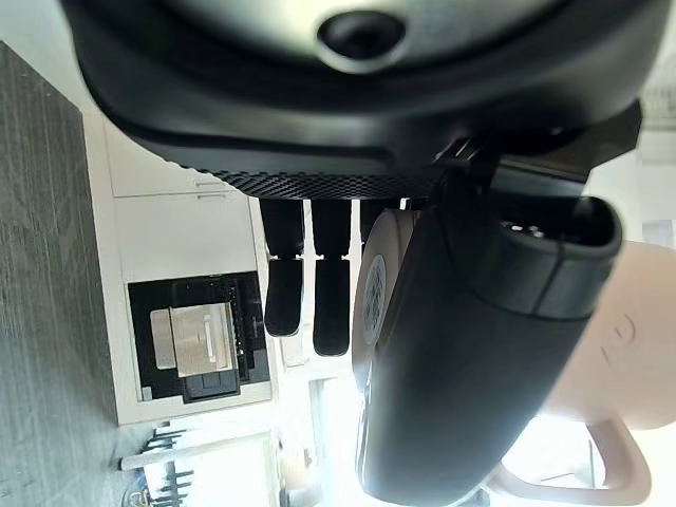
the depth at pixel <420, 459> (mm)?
Around 76mm
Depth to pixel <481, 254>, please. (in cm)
Around 5.3cm
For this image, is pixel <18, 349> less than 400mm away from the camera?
No
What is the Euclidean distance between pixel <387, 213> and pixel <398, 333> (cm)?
Around 5.1cm
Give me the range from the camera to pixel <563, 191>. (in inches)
Around 2.1in
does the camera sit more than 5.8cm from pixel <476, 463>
Yes
